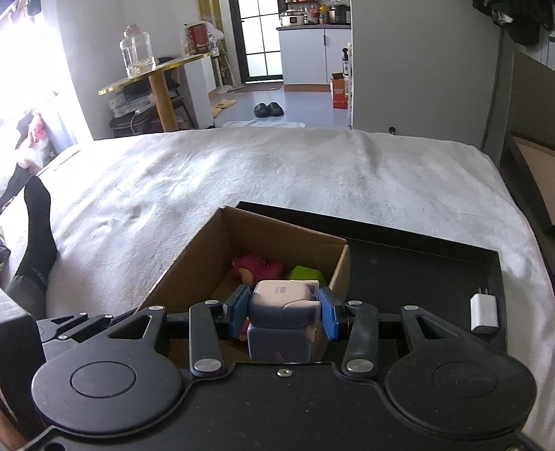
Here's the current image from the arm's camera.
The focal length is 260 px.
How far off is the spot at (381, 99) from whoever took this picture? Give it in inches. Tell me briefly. The spot at (381, 99) sits about 50 inches away.
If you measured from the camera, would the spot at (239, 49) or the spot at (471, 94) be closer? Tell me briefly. I'd say the spot at (471, 94).
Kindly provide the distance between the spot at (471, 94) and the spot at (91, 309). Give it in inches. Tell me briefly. Estimated: 71 inches.
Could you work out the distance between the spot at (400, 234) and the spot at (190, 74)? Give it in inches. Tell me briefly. Roughly 68 inches in a straight line.
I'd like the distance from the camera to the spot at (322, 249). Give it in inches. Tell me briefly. 10 inches, roughly.
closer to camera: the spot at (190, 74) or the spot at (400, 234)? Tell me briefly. It's the spot at (400, 234).
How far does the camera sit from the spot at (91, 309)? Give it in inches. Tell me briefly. Close to 12 inches.
